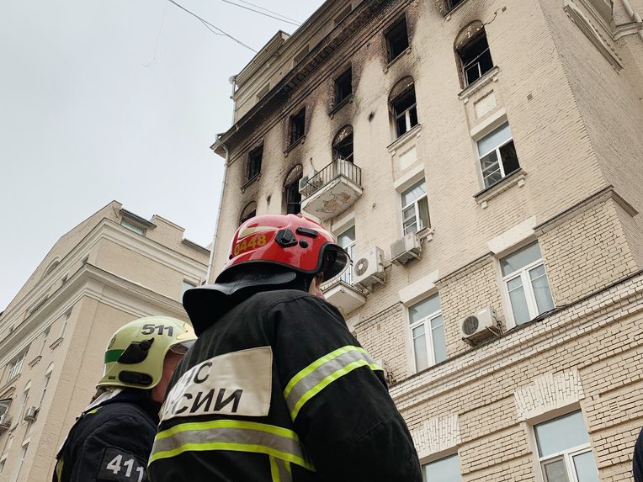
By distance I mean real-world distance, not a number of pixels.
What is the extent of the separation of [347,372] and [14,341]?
32.1 metres

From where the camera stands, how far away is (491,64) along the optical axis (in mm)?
13813

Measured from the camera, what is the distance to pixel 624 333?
8.18 m

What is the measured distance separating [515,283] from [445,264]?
63.4 inches

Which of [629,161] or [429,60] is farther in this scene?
[429,60]

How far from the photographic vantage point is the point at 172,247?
31.8 m

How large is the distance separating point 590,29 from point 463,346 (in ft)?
30.9

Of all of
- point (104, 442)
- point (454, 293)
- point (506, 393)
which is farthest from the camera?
point (454, 293)

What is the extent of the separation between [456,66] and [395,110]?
231 cm

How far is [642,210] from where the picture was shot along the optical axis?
10556mm

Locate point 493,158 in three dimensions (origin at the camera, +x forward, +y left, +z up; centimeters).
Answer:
(1206, -345, 165)

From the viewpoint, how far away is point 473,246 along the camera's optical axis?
11.1 m

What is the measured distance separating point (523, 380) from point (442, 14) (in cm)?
1019

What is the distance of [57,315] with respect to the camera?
90.5 ft

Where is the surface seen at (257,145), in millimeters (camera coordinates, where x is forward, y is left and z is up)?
(21031, 2217, 3281)

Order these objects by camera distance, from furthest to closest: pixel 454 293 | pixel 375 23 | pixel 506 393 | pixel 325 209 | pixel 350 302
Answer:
pixel 375 23, pixel 325 209, pixel 350 302, pixel 454 293, pixel 506 393

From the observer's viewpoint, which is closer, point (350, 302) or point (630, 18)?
point (350, 302)

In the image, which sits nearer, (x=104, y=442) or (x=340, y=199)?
(x=104, y=442)

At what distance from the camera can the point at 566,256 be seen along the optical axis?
371 inches

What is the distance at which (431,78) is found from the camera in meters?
14.6

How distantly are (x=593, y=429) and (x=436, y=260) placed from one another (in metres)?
4.61

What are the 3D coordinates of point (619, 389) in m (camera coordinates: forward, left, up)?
(7.89, -3.92, -1.96)

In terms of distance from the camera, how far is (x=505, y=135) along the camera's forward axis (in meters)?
12.2
